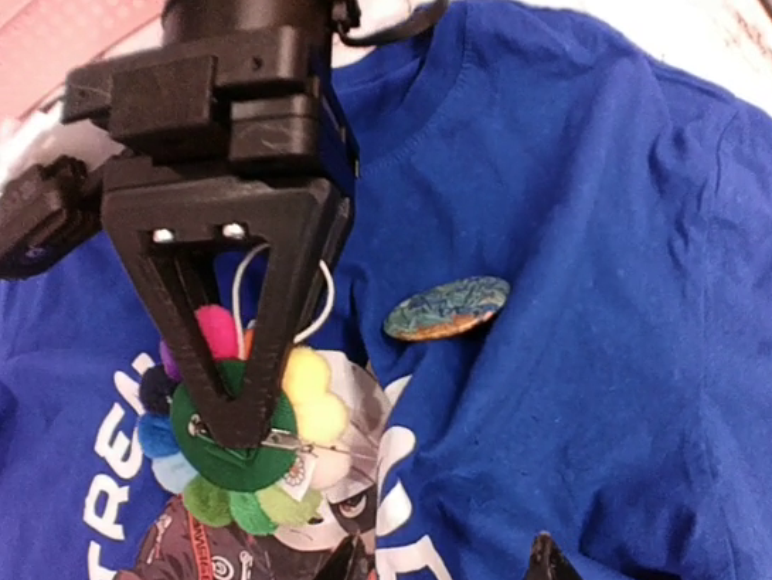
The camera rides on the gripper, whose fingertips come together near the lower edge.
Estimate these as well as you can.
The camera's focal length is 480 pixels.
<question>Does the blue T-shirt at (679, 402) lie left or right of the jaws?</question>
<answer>Right.</answer>
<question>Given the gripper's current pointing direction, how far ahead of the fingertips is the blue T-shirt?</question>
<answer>64 millimeters.</answer>
